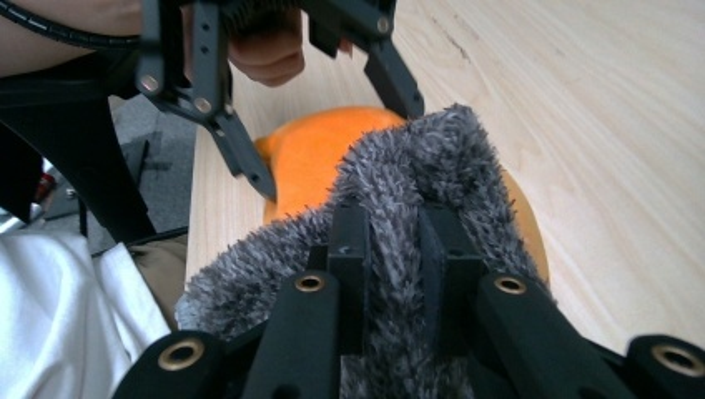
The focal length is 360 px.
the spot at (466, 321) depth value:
7.6cm
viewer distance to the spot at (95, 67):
30.9cm
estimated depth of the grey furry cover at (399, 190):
9.5cm
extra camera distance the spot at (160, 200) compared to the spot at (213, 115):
106.1cm
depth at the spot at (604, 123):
27.2cm
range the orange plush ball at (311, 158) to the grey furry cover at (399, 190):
5.1cm
